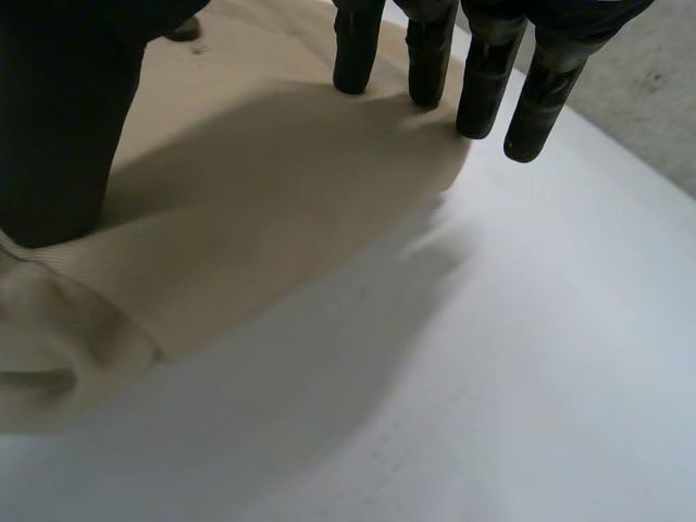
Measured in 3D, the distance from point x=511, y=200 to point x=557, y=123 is 10 in.
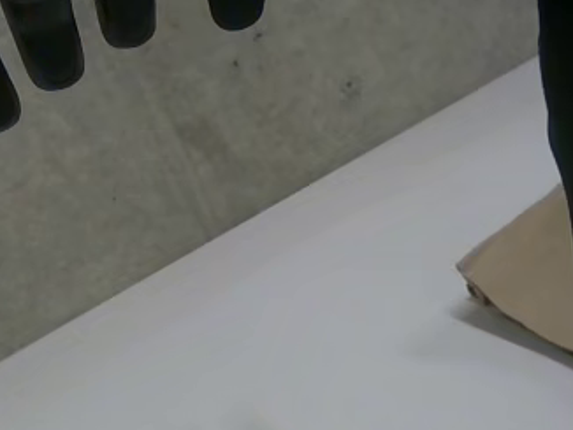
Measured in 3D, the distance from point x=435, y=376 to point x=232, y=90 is 16 in.
